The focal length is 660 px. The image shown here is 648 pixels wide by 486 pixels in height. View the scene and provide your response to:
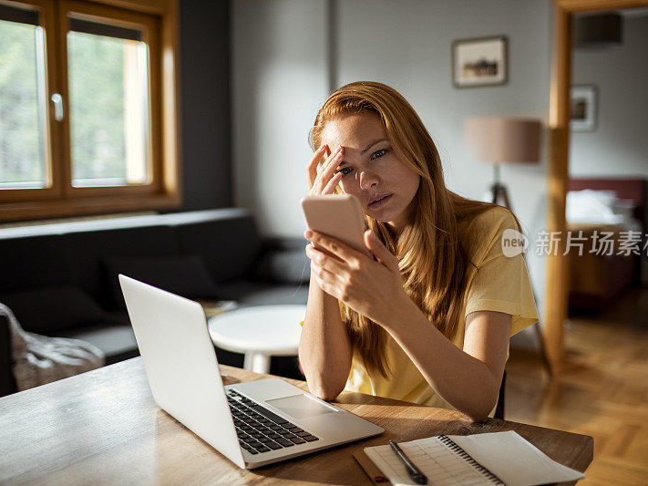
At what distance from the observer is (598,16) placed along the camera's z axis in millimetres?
4908

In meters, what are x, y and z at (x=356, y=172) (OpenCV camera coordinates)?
(0.06, -0.13, 1.25)

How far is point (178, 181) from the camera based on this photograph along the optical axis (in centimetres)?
444

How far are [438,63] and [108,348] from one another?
262 cm

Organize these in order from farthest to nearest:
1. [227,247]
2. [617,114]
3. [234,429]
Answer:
[617,114] > [227,247] > [234,429]

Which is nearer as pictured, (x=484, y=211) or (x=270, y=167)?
(x=484, y=211)

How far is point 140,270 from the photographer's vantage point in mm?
3429

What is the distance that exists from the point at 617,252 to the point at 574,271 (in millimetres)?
749

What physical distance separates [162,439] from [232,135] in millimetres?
4087

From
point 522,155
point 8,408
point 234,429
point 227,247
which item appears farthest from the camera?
point 227,247

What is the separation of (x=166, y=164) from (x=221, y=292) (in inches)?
42.5

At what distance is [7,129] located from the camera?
141 inches

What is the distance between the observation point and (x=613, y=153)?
6797mm

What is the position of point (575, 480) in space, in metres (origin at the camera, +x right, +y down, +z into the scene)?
(0.33, 0.31, 0.85)

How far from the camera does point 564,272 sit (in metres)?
3.75

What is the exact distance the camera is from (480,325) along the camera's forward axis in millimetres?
1160

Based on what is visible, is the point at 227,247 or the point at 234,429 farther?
the point at 227,247

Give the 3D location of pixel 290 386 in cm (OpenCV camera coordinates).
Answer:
(-6, 27, 123)

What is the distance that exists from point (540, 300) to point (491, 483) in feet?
10.5

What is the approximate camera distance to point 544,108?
3765mm

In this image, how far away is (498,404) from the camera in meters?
1.40

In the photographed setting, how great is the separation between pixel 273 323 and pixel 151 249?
132 centimetres

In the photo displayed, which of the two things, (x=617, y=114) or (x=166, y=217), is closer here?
(x=166, y=217)
